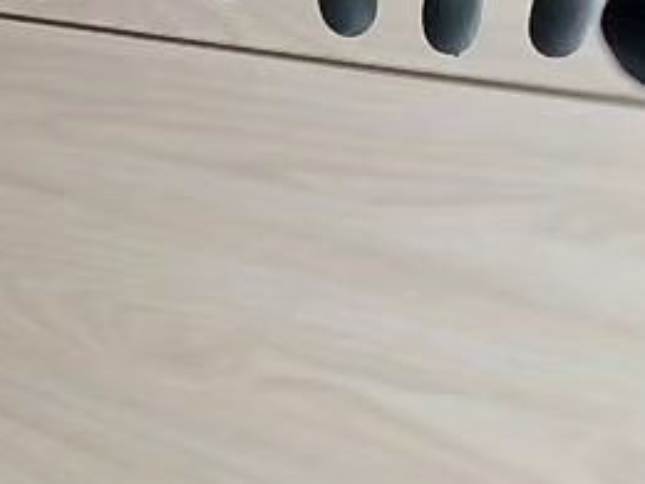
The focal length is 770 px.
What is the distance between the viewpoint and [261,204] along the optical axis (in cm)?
59.1

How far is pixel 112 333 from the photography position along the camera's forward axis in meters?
0.614

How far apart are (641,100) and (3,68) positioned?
559 mm

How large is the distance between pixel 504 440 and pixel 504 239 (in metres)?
0.129

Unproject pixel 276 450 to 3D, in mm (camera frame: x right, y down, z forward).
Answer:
(-30, 142, 534)

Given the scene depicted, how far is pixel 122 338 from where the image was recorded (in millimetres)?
610

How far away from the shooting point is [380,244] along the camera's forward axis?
21.25 inches

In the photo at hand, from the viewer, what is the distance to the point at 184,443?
1.857ft

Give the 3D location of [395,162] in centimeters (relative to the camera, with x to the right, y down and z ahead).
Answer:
(5.3, -5.7, 55.2)

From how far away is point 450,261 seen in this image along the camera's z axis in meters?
0.515

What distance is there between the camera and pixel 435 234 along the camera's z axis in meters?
0.525

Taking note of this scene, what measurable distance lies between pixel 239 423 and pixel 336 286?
0.117 metres

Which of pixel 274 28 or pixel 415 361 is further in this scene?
pixel 274 28

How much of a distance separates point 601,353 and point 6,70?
1.896 ft

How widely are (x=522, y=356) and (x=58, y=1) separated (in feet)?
1.733

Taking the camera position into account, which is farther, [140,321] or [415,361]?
[140,321]

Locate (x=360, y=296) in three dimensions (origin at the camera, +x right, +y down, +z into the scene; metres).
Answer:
(0.027, 0.038, 0.536)

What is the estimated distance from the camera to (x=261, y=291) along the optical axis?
22.45 inches

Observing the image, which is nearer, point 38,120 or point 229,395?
point 229,395

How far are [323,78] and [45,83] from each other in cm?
26.9

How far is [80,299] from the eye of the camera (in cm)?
63.5
